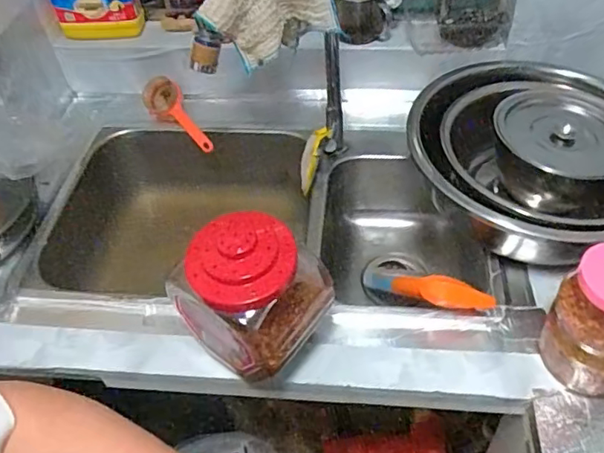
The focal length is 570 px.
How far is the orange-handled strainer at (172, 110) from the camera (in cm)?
107.2
